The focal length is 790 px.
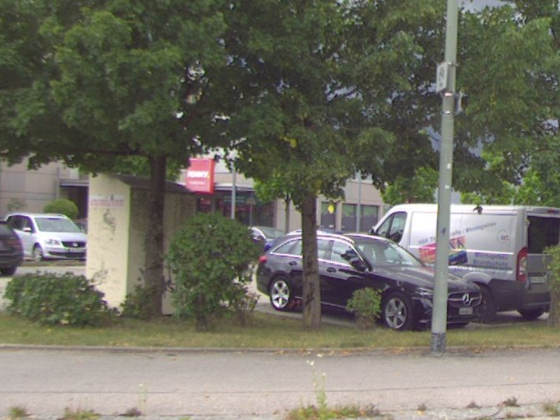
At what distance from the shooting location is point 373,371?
730cm

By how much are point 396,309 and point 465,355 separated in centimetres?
458

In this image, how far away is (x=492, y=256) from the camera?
14.1m

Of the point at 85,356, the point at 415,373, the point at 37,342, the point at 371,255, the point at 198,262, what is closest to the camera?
the point at 415,373

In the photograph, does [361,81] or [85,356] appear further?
[361,81]

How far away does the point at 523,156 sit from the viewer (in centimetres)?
1044

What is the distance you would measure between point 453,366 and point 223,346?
2450 mm

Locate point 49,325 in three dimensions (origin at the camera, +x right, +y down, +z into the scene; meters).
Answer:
(-2.56, 1.27, 9.53)

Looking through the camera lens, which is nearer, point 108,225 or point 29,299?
point 29,299

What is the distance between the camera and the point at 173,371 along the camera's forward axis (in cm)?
728

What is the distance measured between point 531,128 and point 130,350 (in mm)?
6681

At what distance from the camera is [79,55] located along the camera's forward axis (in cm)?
844

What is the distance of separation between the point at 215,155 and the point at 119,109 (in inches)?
64.9

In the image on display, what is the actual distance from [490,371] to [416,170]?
488 cm

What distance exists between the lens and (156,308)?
11.5 m

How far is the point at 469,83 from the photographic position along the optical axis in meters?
10.6

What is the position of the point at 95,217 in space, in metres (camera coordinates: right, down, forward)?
(-2.73, 0.12, 12.74)

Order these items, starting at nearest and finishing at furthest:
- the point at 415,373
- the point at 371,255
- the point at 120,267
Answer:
1. the point at 415,373
2. the point at 120,267
3. the point at 371,255

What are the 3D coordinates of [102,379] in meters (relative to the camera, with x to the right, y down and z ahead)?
(-1.46, 1.39, 6.96)

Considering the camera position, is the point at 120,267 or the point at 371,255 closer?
the point at 120,267

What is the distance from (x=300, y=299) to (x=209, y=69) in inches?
151

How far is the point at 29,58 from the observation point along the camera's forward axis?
953 cm

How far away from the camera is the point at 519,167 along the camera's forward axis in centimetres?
1214
